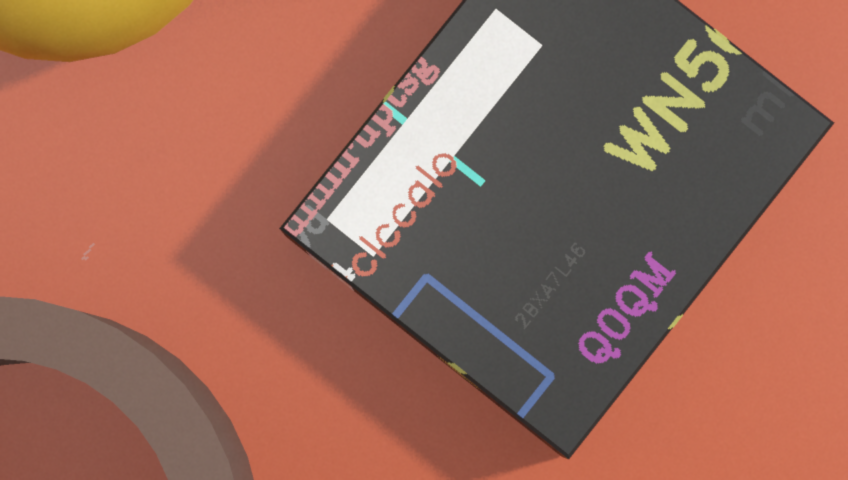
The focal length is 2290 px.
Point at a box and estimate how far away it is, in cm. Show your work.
Position in the image: (556, 194)
Edge pixels: (422, 345), (688, 9)
Size in pixels = √((688 - 422)² + (345 - 9)²) = 429 px
Real size ≈ 9.0 cm
Distance from the camera = focal length · real size / size in pixels = 2290 · 9.0 / 429 = 48.0 cm
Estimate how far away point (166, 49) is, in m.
0.51
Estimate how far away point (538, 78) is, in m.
0.48
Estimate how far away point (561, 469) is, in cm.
50.1
